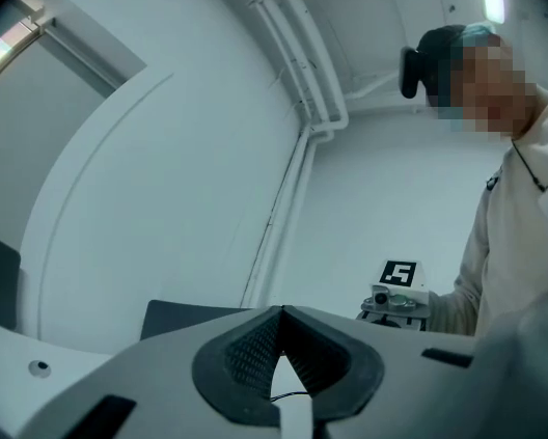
[request] Please report the distance between the lens and the spot at pixel (213, 202).
[reply] Approximately 786 mm.
[request] What depth does the camera see the spot at pixel (236, 87) at?
[reply] Approximately 852 mm.
[request] If I drew a straight line from the spot at pixel (358, 253) to the spot at pixel (262, 121), how long would it be?
[reply] Approximately 1206 mm.
[request] Which has the lower depth value, the spot at pixel (328, 250) or the spot at pixel (244, 281)?
[reply] The spot at pixel (244, 281).
[request] How far does the camera sit from the spot at pixel (358, 253)?
[reply] Approximately 1026 mm.
[request] Checking: how far is the spot at pixel (262, 121) from my camera right now?
[reply] Approximately 1085 mm.
